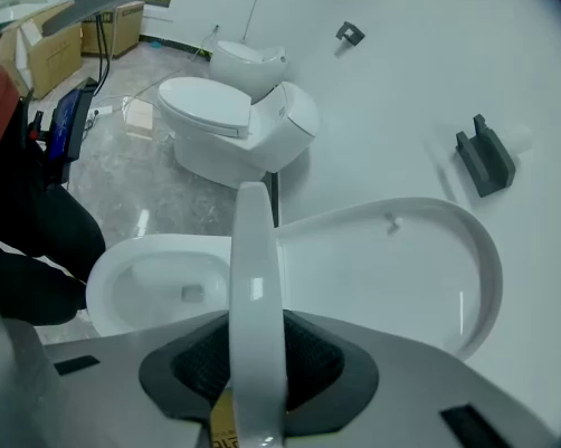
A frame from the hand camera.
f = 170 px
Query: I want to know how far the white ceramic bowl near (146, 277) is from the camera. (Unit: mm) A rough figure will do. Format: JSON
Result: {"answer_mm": 459}
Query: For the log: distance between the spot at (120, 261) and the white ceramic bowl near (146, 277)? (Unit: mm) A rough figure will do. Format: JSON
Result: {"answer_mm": 190}
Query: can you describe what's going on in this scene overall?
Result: the view looks over a gripper at a row of white toilets along a pale wall. there are cardboard boxes in the background on a shiny grey floor, and someone in dark trousers is at the left near a screen-like device. a couple of dark grey fixtures are mounted on the wall.
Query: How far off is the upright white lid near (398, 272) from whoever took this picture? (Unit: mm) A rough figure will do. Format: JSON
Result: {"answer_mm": 293}
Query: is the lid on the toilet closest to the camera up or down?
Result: it's up
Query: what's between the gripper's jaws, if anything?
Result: a long, smooth white piece
